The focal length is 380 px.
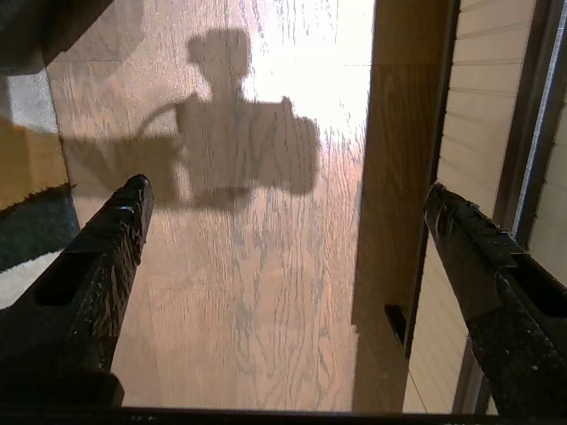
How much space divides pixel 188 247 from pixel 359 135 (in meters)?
0.273

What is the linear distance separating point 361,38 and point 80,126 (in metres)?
0.361

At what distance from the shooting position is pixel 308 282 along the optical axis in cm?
55.1

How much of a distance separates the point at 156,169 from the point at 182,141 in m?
0.052

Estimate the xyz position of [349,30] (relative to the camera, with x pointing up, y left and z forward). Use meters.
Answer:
(0.212, -0.076, 0.450)

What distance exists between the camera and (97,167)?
1.588 ft

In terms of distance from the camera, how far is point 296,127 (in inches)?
18.86

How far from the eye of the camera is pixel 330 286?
0.554 meters

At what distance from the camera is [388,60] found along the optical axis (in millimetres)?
458

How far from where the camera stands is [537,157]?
0.209m

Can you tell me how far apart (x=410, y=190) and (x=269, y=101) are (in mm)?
216

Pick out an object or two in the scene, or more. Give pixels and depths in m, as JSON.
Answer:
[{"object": "wooden floor", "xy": [242, 295], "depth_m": 0.554}]

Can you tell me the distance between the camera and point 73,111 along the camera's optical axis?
459 mm

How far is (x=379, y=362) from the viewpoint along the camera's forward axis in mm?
601

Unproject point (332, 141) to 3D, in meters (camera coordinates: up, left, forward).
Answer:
(0.090, -0.060, 0.487)
